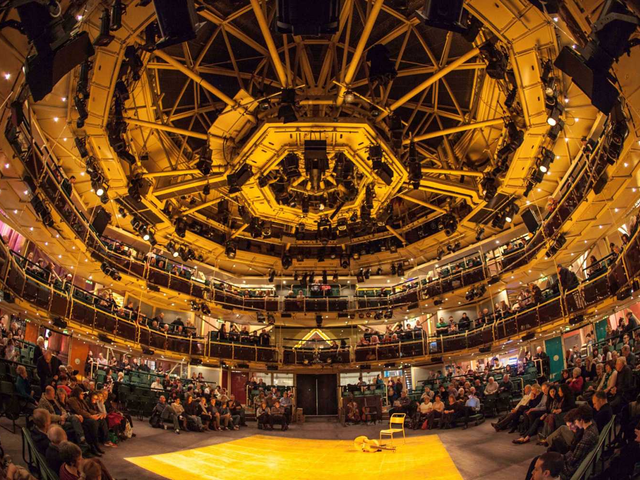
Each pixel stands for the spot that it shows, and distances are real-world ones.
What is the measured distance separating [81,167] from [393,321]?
2071 centimetres

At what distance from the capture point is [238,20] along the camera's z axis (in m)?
18.5

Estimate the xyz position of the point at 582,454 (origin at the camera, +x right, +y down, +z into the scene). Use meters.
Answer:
(3.72, 3.05, 6.97)

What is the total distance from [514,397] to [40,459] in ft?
51.1

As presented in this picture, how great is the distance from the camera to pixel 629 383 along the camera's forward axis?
30.2 ft

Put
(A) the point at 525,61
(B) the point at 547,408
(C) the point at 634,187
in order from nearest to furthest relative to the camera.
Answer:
(B) the point at 547,408
(A) the point at 525,61
(C) the point at 634,187

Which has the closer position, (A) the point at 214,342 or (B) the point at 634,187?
(B) the point at 634,187

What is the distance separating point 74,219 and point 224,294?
35.7ft

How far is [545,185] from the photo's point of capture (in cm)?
2140

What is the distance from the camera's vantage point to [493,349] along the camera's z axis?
23.9 m

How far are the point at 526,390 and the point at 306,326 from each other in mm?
20716

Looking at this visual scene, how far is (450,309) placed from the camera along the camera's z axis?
30.7 meters

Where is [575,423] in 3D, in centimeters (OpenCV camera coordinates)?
(386, 277, 741)

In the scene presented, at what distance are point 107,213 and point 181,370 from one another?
1091 cm

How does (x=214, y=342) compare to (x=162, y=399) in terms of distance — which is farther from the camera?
(x=214, y=342)

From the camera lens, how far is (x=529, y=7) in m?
12.5

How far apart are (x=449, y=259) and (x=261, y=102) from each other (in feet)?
58.2

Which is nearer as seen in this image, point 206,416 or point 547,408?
point 547,408

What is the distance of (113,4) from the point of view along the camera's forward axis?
401 inches

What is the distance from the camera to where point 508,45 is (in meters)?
13.9

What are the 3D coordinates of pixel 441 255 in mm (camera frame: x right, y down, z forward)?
(7213, 924, 29097)

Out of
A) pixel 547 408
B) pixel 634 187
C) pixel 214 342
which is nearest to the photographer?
pixel 547 408

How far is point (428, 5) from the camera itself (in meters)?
7.98
